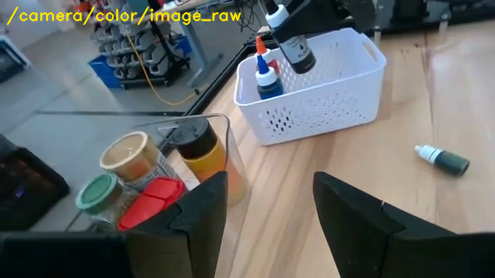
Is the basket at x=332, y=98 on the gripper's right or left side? right
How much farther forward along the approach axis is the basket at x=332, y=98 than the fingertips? 8.6 inches
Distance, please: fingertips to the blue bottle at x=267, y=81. 9.9 inches
